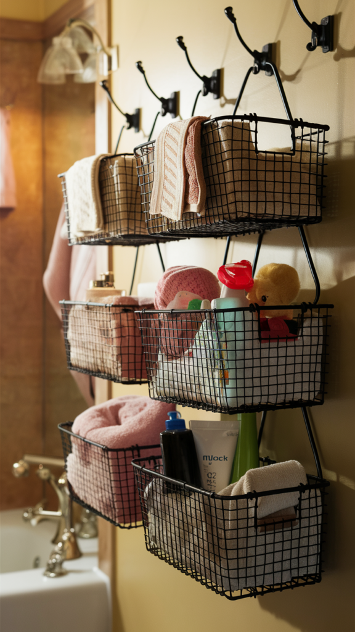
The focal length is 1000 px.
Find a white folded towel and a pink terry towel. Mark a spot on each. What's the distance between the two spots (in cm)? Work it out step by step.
White folded towel: at (268, 484), depth ≈ 155.7 cm
Pink terry towel: at (110, 463), depth ≈ 193.3 cm
Difference across the image ≈ 27.1 cm
Depth difference = 193.3 − 155.7 = 37.6 cm
Straight-line distance = √(difference across the image² + depth difference²) = √(27.1² + 37.6²) = 46.3 cm
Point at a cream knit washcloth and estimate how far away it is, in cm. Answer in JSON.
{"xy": [178, 170], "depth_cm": 159.6}
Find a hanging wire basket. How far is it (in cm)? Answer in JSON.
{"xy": [237, 357], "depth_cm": 153.1}
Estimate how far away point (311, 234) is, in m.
1.667
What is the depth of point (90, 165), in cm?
195.6
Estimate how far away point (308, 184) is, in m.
1.587
